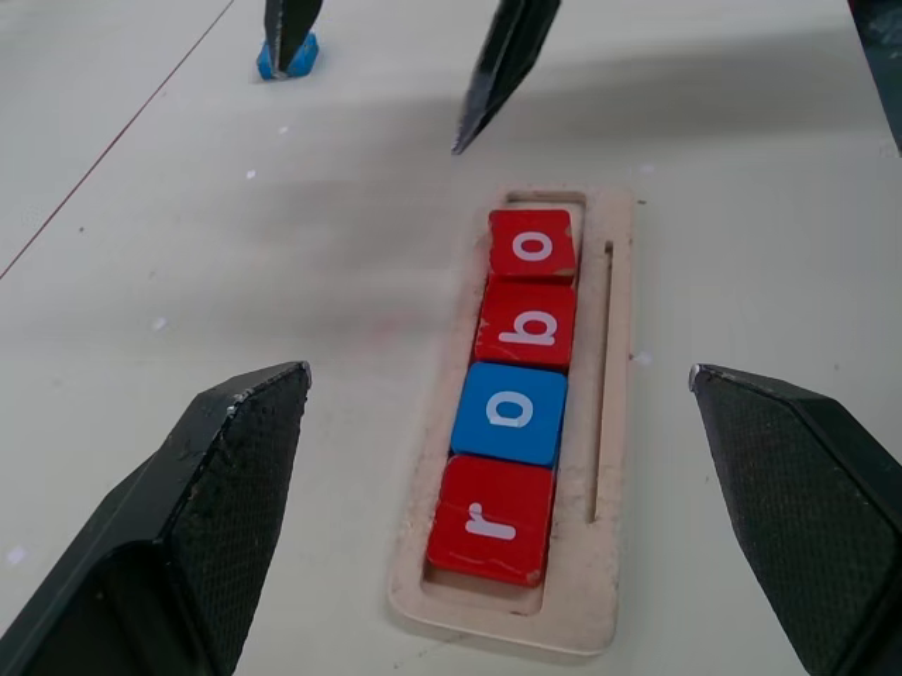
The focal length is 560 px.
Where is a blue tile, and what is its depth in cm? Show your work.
Pixel: (512, 404)
Edges: (459, 405), (559, 420)
Apparent size = √((559 − 459)² + (420 − 405)²) = 101 px
Physical size ≈ 3.1 cm
Depth = focal length × physical size / apparent size = 560 × 3.1 / 101 = 17.2 cm
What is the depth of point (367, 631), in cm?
14.5
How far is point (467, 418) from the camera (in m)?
0.17
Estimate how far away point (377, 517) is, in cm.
16.2
